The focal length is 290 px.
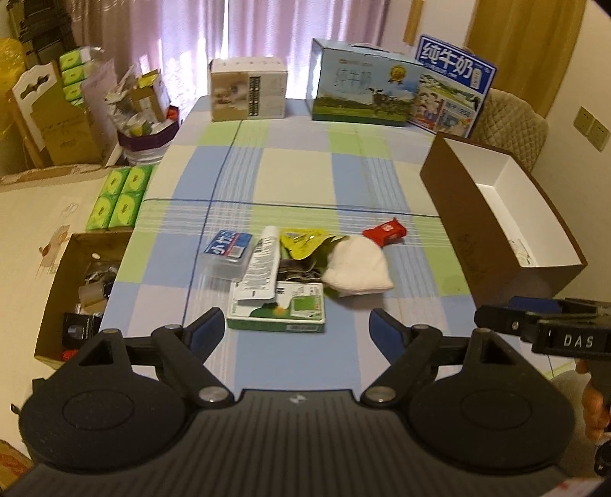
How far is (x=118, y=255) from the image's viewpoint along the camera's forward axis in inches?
24.80

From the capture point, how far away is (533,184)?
1.516 ft

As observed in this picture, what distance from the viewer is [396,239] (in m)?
0.457

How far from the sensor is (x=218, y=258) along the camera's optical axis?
327mm

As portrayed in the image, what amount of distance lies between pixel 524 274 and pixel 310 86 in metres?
0.644

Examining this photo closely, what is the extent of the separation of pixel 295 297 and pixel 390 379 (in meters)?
0.273

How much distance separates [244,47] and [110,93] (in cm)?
78.9

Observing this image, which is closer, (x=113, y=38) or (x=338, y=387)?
(x=338, y=387)

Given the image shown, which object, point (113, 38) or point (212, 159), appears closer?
point (212, 159)

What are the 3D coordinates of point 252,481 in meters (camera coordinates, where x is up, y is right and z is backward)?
(-0.041, -0.008, -0.036)

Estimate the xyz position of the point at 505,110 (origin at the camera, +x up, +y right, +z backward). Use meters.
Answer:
(0.446, 0.699, -0.689)

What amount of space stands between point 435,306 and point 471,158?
0.379 meters

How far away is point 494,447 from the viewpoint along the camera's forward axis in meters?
0.035

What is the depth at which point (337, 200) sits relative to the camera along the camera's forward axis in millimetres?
500

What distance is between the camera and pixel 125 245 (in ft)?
2.001

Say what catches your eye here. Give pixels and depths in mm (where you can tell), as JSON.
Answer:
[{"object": "clear blue-labelled case", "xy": [226, 253]}, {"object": "red packet", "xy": [385, 231], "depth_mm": 436}, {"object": "small carton", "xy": [248, 90], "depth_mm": 584}, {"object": "padded chair", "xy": [511, 118], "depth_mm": 704}, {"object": "white tube", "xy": [261, 263], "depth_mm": 357}, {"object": "white cloth", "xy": [357, 267], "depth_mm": 344}]

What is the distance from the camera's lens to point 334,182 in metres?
0.532

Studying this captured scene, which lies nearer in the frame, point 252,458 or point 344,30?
point 252,458
